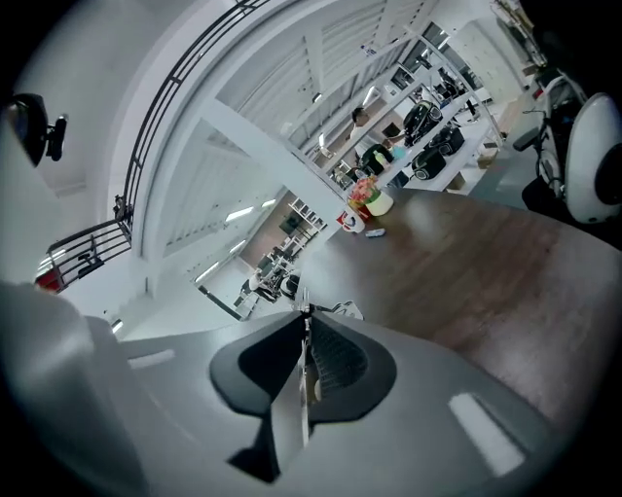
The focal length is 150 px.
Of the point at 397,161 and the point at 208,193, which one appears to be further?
the point at 208,193

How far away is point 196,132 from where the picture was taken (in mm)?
890

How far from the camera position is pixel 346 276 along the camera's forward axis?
54.0cm

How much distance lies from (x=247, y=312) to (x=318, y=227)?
14.830 feet

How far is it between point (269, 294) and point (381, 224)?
4.509 metres

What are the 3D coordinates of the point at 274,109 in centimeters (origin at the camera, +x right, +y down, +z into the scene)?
(-58.3, -219.9, 173.8)

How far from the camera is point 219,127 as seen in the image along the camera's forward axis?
0.877 metres

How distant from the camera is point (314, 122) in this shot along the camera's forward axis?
1115 mm

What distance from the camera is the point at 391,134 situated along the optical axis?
11.700 feet

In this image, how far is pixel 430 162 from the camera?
104.1 centimetres

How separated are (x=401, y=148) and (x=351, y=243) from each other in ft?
3.450

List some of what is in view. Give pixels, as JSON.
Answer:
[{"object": "metal clip", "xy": [305, 377]}]

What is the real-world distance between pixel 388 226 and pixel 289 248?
17.061 ft

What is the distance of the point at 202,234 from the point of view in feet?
9.120

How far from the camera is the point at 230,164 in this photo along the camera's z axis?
2080 mm

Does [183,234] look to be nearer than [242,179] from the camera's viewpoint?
Yes

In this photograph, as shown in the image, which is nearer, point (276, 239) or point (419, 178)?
point (419, 178)

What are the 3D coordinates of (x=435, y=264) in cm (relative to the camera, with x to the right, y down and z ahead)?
(27.6, 3.6, 26.8)
